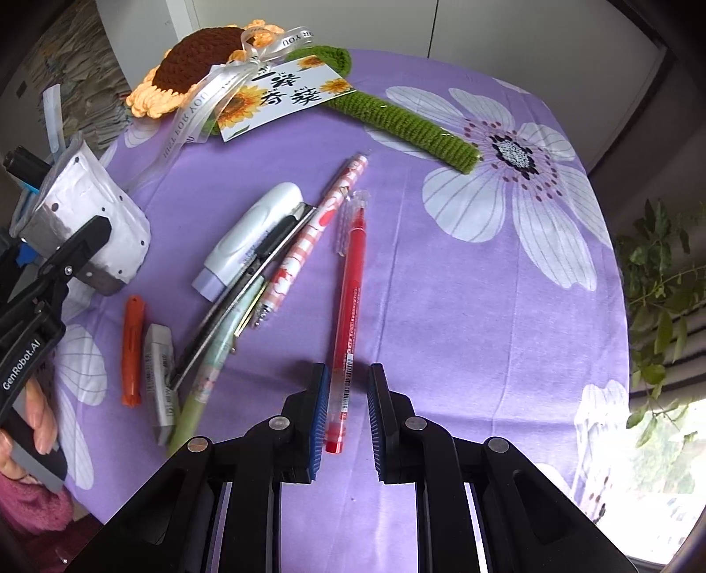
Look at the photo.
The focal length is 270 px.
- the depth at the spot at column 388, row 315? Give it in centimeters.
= 13.9
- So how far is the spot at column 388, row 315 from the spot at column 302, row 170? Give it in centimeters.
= 11.7
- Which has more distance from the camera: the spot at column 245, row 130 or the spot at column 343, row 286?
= spot at column 245, row 130
